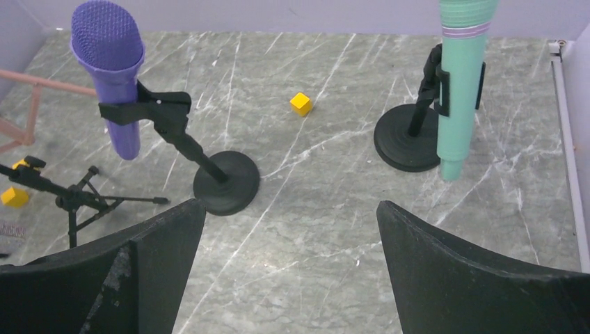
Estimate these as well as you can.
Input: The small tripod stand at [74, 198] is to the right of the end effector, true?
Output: No
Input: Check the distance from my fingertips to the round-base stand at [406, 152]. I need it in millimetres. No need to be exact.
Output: 343
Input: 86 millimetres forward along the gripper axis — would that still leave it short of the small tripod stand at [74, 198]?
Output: Yes
